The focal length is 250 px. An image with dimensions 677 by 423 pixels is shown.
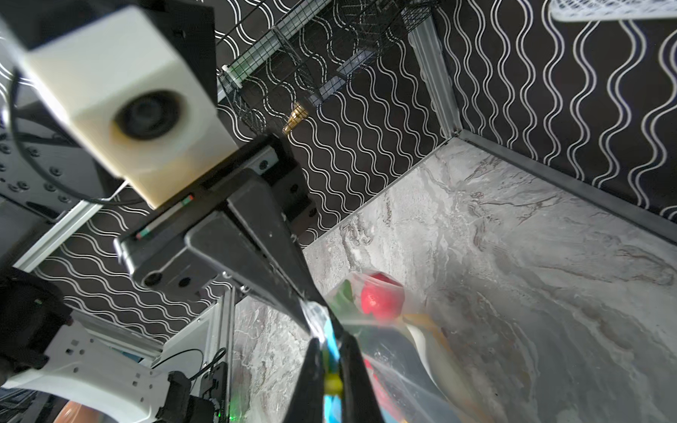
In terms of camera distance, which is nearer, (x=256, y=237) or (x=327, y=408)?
(x=327, y=408)

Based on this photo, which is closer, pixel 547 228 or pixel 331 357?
pixel 331 357

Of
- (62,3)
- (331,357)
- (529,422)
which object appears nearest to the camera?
(62,3)

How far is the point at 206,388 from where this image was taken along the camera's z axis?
0.54m

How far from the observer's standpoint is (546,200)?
414mm

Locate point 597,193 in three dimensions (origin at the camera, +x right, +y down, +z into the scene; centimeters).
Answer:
(39.5, -2.7, 39.7)

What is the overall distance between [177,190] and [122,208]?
55.9 centimetres

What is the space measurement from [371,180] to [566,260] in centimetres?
43.0

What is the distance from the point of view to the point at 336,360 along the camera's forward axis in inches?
3.36

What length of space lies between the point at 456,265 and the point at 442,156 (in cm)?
26.9

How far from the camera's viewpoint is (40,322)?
28.0 cm

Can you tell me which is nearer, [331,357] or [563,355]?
[331,357]

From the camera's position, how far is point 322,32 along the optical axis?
1.595 feet

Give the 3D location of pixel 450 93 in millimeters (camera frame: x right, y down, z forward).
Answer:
(262, -262, 601)

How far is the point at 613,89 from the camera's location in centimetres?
31.5

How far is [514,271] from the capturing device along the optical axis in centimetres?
37.9

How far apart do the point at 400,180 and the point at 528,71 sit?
30.1cm

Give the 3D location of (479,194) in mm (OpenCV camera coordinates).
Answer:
(265, -30, 486)

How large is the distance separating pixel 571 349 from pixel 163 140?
1.406ft

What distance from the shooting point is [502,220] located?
434 mm

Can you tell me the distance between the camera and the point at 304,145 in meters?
0.59

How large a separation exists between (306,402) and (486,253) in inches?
16.84

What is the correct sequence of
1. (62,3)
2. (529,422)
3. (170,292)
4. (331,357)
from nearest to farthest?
(62,3) < (331,357) < (170,292) < (529,422)
